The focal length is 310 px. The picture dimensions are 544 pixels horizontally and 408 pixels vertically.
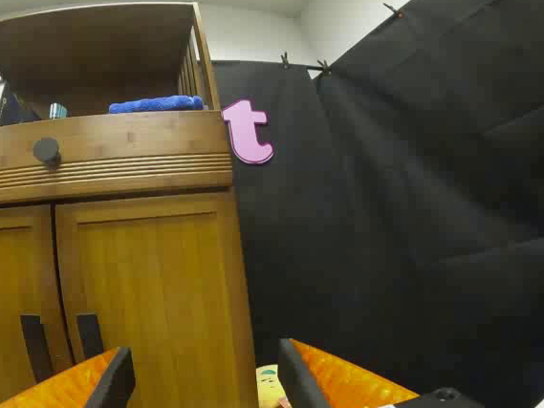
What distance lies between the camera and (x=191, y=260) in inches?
17.00

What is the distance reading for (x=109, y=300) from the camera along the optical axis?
372 mm

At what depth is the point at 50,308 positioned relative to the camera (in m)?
0.332

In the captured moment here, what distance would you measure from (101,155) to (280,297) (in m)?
0.826

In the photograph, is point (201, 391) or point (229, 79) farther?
point (229, 79)

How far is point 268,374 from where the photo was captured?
2.378ft

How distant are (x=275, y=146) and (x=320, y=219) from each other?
35.9 cm

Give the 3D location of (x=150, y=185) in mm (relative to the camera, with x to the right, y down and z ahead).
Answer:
(-179, -32, 428)

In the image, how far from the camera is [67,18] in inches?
20.02

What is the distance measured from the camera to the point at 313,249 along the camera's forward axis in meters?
1.109

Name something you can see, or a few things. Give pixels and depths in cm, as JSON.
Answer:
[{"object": "round knob", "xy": [46, 150], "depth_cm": 34.3}, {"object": "blue cloth", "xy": [156, 104], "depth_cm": 50.6}]

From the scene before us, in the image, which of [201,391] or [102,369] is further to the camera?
[201,391]

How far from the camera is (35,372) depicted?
268 millimetres

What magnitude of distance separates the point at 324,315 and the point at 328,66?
4.195 ft

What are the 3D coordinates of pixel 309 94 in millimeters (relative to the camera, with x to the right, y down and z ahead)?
(196, -572, 1341)

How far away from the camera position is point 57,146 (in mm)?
351

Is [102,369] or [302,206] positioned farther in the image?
[302,206]

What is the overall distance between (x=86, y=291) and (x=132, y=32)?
29.06 inches
